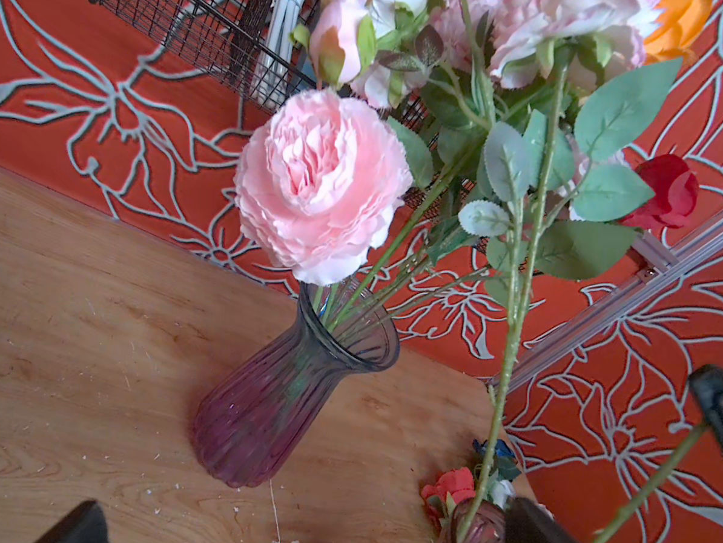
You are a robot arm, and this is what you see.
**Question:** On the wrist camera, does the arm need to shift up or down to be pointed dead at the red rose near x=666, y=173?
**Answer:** up

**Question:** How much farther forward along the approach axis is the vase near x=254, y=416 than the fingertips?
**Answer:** 22.0 cm

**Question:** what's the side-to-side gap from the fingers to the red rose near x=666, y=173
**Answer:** right by 27.6 cm

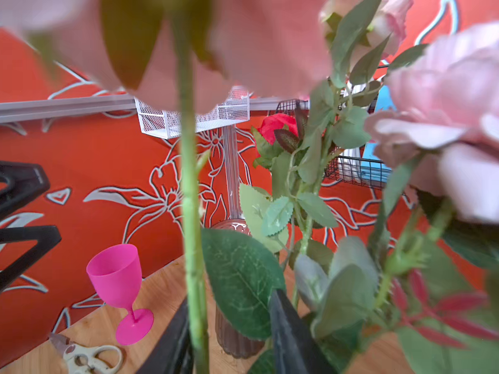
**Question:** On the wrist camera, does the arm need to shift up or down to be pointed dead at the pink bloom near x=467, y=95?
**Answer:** up

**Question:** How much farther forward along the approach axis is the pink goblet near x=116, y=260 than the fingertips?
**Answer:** 24.6 cm

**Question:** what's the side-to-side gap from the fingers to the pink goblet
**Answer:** left by 23.2 cm

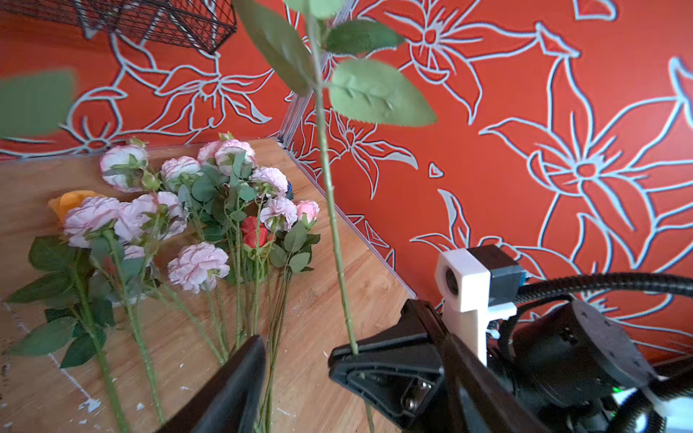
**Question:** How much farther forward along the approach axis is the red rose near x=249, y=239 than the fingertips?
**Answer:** 32.7 cm

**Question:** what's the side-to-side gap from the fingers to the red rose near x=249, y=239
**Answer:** left by 19.0 cm

